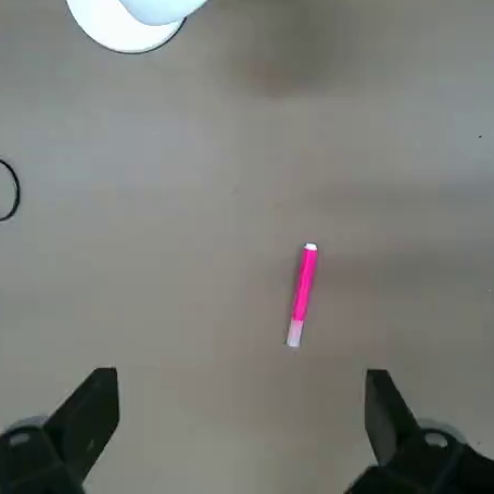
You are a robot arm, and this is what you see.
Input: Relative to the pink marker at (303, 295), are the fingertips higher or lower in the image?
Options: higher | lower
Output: lower
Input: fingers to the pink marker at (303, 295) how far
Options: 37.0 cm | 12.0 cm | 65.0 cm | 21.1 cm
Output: 37.0 cm
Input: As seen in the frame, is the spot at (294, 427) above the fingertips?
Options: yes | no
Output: no
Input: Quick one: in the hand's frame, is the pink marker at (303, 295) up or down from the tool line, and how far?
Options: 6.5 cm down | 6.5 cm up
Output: 6.5 cm down
